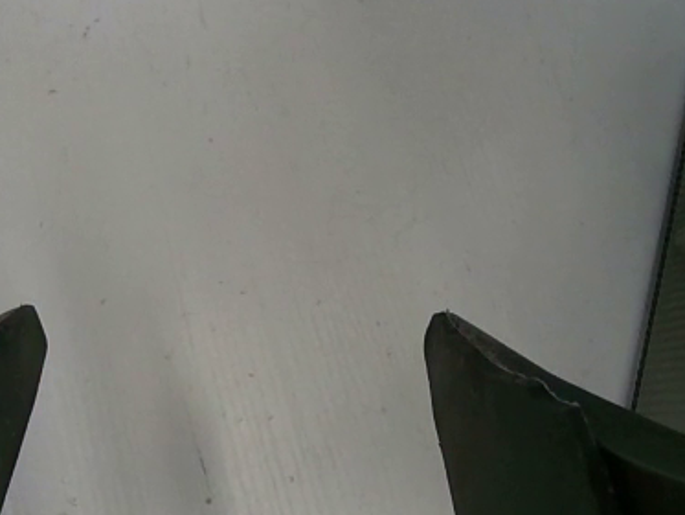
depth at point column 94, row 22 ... 31.5 centimeters
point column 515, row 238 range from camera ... 35.4 centimeters
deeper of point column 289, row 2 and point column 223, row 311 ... point column 289, row 2
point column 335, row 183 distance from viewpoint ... 33.2 centimeters
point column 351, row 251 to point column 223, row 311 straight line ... 6.5 centimeters
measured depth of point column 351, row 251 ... 32.6 centimeters
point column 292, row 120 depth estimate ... 33.3 centimeters
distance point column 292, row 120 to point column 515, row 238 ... 12.0 centimeters
